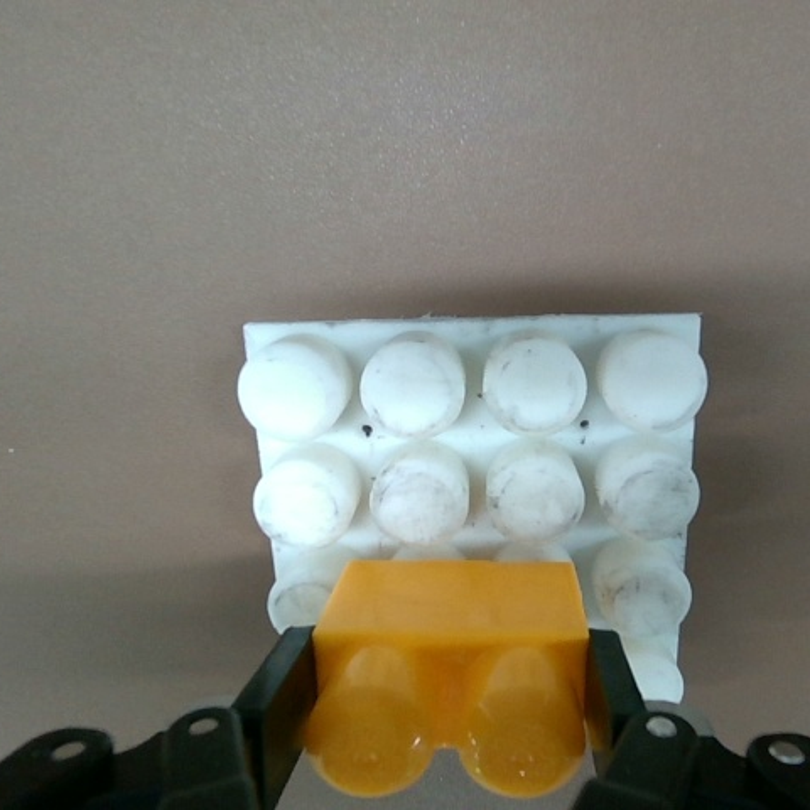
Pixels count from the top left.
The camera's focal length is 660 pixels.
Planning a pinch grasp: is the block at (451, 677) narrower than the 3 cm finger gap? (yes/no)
No
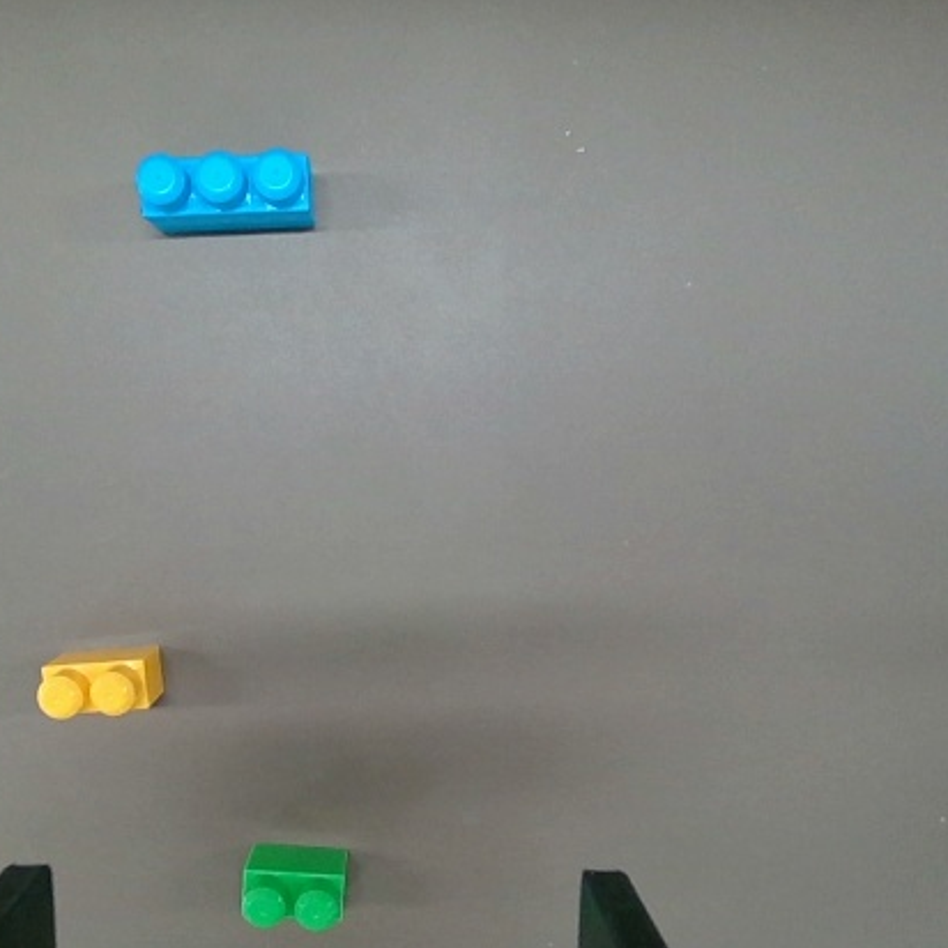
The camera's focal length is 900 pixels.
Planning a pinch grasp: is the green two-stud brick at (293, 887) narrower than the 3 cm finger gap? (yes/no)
No
